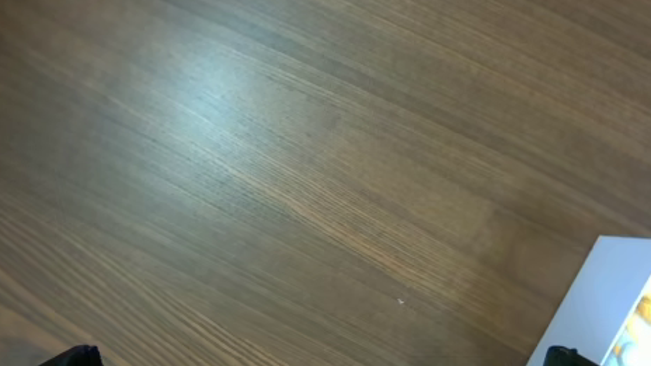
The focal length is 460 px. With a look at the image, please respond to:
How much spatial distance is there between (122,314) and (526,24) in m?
0.47

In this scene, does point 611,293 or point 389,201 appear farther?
point 389,201

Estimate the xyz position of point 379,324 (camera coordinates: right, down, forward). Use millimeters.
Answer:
(49, 130, 410)

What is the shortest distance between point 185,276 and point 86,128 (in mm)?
173

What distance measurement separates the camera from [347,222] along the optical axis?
0.42 meters

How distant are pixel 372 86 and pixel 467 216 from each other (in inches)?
5.88

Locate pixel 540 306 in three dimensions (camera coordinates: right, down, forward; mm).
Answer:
(195, 112, 405)

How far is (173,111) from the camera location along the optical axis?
0.44 meters

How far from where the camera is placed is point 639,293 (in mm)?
315

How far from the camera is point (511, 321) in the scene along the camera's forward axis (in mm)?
405

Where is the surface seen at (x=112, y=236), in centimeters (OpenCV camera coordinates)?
(-20.2, 5.1, 42.8)

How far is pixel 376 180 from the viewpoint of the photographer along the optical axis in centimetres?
42.2

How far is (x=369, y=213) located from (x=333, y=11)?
0.637ft

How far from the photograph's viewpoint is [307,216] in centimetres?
42.2

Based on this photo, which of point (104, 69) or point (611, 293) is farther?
point (104, 69)

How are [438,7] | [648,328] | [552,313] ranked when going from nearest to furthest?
[648,328] < [552,313] < [438,7]

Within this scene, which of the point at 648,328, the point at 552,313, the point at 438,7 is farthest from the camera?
the point at 438,7

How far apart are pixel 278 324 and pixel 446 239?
173mm

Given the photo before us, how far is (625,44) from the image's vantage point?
0.42 metres

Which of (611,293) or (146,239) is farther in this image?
(146,239)

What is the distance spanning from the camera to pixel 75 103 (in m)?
0.44

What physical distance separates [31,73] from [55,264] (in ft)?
0.62

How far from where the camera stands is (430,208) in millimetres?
418
